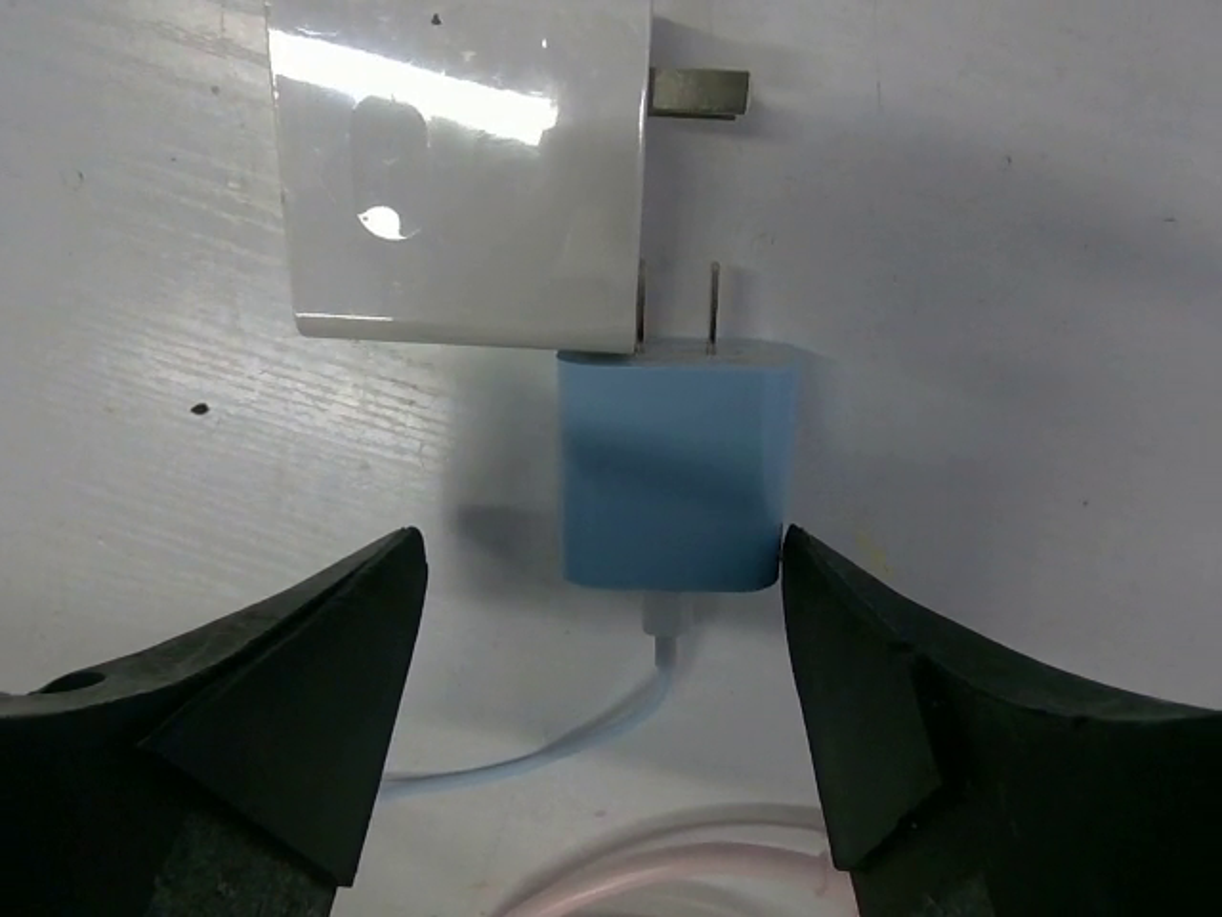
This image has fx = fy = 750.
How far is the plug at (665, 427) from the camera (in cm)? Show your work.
Actual size ≈ 4.0 cm
Edges: (560, 427), (793, 427)
Size in the image = 793 - 560 = 233 px
Depth = focal length * actual size / size in the image = 750 * 4.0 / 233 = 12.9 cm
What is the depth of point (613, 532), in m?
0.13
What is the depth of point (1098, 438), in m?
0.15
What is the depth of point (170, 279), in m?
0.14
